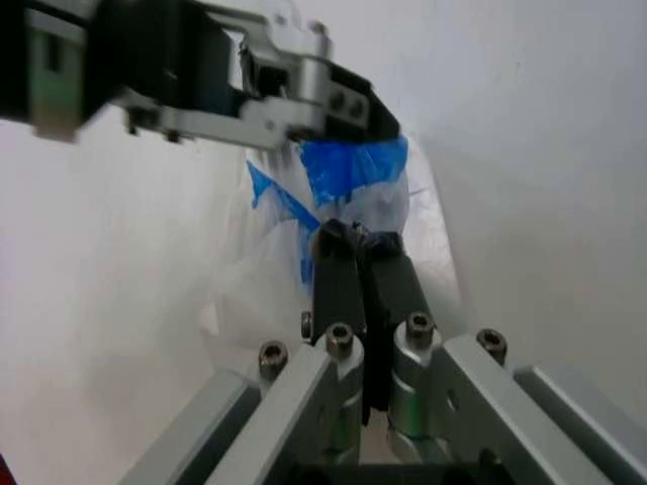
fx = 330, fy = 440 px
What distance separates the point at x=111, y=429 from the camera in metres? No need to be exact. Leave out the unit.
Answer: 0.58
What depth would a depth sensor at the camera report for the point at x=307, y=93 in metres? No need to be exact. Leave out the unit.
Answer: 0.12
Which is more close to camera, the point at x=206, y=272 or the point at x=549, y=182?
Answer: point at x=549, y=182
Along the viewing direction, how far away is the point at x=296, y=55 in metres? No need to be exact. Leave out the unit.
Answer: 0.12
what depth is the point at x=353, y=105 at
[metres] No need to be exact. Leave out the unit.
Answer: 0.13
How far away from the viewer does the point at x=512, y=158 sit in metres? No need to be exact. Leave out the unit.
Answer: 0.35
